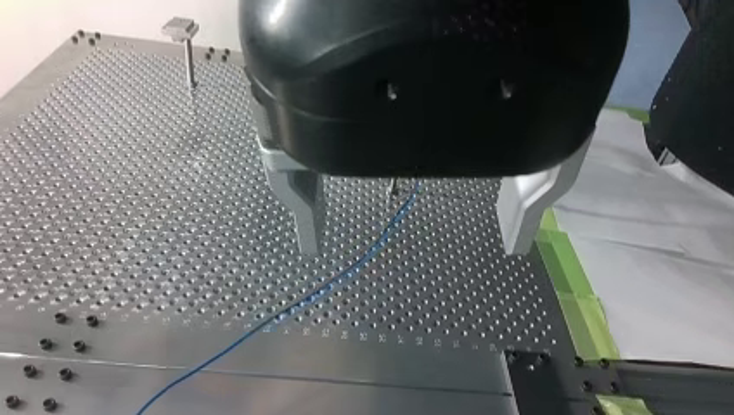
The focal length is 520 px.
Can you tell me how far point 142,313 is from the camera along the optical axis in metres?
0.532

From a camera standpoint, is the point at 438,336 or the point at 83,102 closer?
the point at 438,336

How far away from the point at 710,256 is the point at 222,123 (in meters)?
0.747

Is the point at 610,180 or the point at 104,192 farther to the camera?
the point at 610,180

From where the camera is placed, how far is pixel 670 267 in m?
0.716

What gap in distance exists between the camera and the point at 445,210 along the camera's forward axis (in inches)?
28.98

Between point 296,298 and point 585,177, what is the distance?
1.813 ft

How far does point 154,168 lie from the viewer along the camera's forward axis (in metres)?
0.715

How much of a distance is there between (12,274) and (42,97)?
0.385 metres

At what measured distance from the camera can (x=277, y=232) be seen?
652 millimetres

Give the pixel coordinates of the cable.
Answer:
[347,270]

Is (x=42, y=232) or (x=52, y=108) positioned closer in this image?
(x=42, y=232)

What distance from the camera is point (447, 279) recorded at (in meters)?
0.632

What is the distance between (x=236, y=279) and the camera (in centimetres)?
58.5

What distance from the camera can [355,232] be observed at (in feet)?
2.209

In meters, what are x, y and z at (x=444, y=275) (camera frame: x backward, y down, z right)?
(-0.634, 0.063, 0.086)

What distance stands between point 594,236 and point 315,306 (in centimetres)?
41.8

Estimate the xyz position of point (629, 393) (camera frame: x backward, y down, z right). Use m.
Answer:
(-0.547, 0.176, 0.265)
